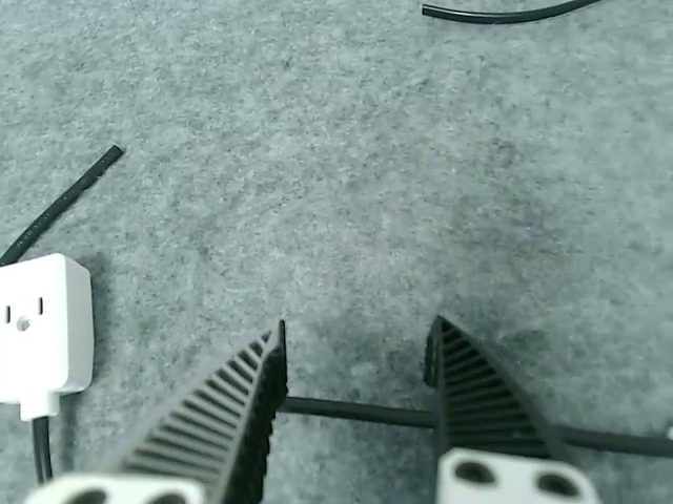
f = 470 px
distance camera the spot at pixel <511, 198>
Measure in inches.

~7.3 in

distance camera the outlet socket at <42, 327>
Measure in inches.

~6.4 in

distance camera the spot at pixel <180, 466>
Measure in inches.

~3.1 in

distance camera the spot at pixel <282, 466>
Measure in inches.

~6.2 in

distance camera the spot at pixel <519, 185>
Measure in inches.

~7.4 in

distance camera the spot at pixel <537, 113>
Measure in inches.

~7.8 in

